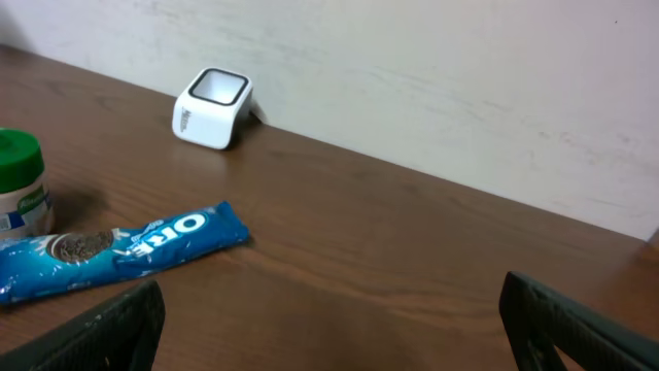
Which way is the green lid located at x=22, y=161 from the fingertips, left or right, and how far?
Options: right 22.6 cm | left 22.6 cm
left 22.6 cm

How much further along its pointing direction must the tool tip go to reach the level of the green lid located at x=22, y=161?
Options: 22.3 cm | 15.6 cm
15.6 cm

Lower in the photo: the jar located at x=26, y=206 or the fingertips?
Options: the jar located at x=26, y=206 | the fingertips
the fingertips

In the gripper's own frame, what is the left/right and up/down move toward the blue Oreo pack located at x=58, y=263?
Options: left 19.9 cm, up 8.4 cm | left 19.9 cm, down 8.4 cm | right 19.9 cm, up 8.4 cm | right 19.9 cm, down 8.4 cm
left 19.9 cm, down 8.4 cm

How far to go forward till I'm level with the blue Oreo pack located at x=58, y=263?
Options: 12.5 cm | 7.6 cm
12.5 cm

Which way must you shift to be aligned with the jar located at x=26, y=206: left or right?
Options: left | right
left

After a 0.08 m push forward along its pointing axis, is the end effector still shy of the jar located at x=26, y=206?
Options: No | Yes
Yes

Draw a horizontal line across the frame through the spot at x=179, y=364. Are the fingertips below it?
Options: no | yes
no

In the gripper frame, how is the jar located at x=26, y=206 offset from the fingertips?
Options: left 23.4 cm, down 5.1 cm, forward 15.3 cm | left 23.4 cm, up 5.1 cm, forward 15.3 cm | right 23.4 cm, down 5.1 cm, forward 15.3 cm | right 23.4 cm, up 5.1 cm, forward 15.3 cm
left 23.4 cm, down 5.1 cm, forward 15.3 cm

